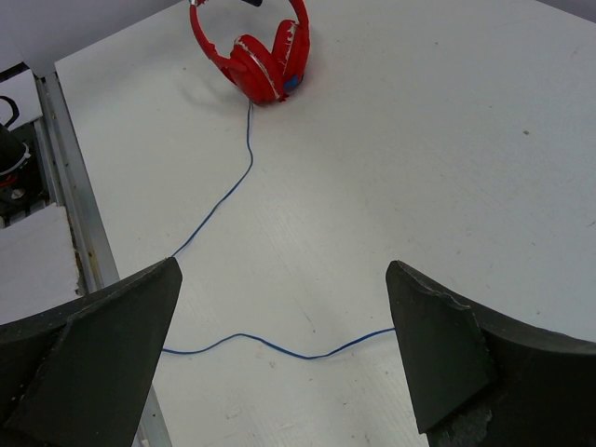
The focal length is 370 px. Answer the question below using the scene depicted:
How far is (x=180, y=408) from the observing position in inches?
12.77

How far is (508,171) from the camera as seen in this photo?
15.43 inches

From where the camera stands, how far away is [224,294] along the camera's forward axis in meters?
0.38

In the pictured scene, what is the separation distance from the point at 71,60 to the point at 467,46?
2.419 feet

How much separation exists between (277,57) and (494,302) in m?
0.39

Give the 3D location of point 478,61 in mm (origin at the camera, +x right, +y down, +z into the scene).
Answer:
(246, -229, 494)

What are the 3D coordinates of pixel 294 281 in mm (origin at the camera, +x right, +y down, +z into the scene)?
(-4, 53, 371)

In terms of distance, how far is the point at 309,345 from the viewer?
33.4 cm

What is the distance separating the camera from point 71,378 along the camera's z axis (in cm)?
7.9

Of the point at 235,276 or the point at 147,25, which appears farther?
the point at 147,25

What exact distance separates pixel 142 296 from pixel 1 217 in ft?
1.79

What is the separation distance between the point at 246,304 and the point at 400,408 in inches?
6.67

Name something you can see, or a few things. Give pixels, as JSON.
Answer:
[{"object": "cable", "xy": [279, 348]}]

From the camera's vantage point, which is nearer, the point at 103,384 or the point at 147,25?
the point at 103,384

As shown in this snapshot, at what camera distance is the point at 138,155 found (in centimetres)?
52.6

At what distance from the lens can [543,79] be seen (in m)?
0.45

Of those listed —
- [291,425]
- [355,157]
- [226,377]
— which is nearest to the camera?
[291,425]

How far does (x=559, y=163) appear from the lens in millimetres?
385
